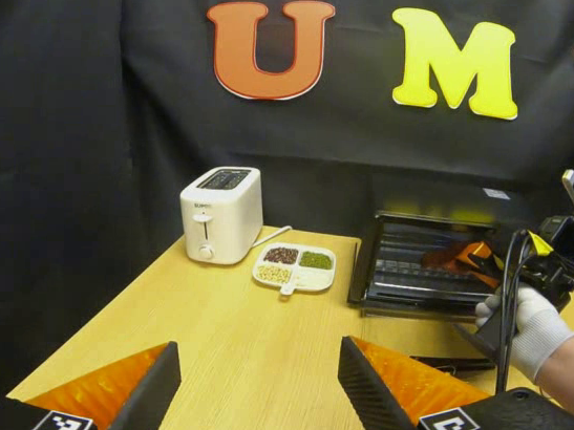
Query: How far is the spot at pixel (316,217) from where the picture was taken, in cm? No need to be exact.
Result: approximately 80 cm
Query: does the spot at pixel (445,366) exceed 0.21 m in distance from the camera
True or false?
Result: true
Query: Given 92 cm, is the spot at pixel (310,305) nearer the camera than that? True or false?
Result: true
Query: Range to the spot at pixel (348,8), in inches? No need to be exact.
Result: approximately 24 in
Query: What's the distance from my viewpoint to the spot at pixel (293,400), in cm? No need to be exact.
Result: approximately 35 cm
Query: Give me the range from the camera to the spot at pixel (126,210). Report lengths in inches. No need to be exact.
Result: approximately 31 in
